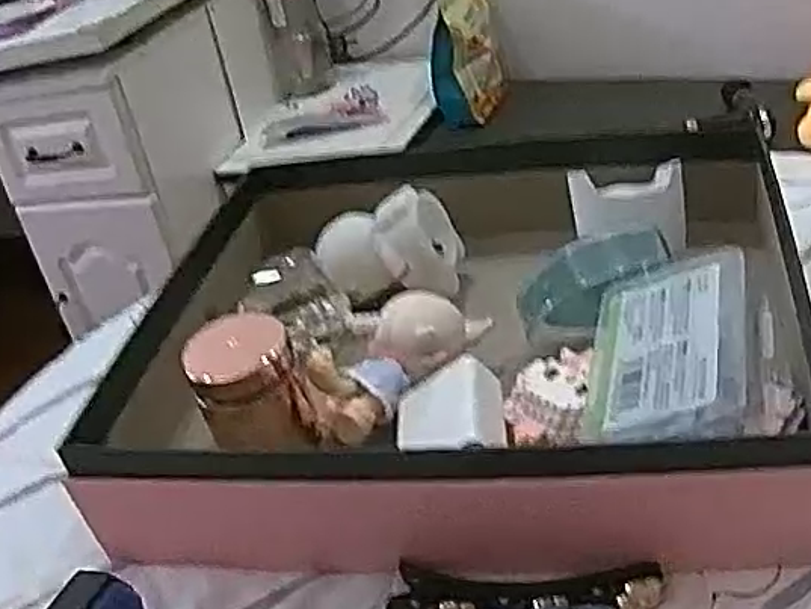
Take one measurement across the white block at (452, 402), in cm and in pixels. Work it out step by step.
Real size ≈ 4.3 cm
Edges: (396, 407), (502, 399)
Size in pixels = √((502 − 396)² + (407 − 399)²) = 106 px
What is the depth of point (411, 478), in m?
0.299
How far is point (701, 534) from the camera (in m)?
0.300
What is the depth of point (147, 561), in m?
0.341
